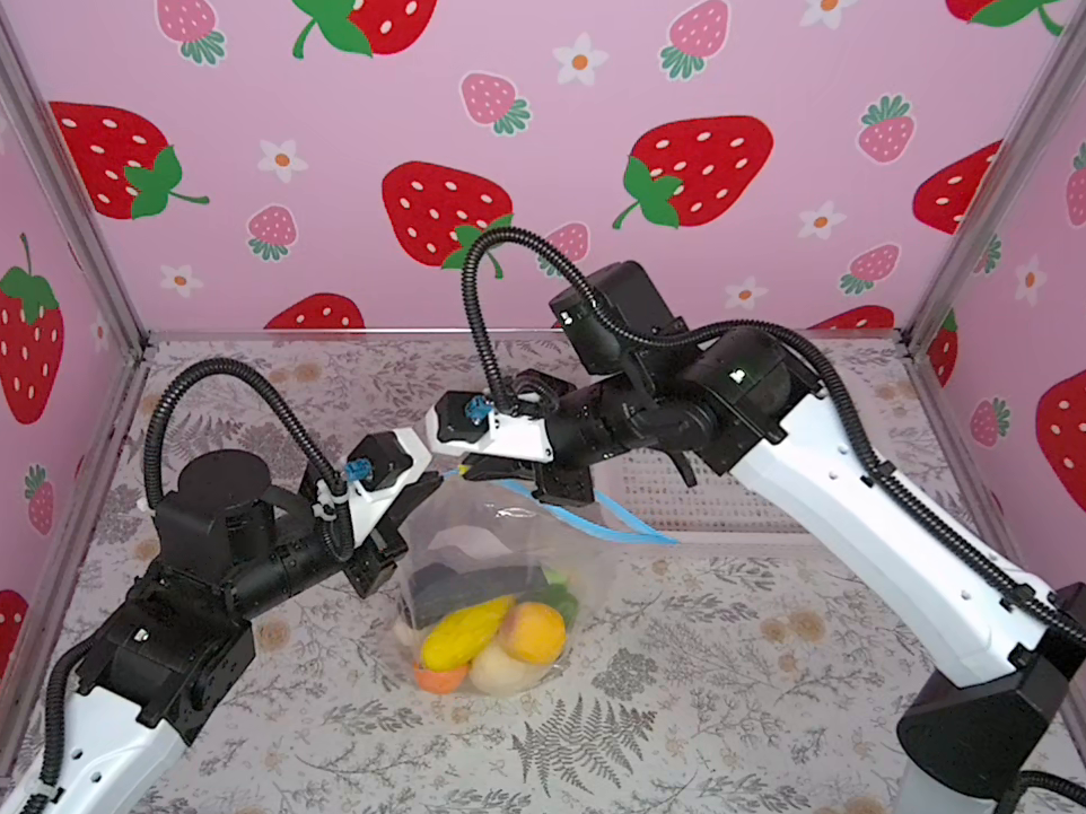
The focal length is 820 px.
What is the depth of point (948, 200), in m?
1.108
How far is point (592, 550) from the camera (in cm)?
100.9
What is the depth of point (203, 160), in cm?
106.0
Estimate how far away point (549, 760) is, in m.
0.855
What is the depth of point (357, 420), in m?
1.140
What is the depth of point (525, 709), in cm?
88.9
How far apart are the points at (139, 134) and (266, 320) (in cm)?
32.7
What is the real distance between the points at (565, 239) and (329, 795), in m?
0.761
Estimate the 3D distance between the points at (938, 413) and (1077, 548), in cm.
30.8
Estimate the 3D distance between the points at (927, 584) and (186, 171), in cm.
96.8
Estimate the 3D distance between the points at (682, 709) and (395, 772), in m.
0.312
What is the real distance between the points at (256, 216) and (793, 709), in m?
0.900
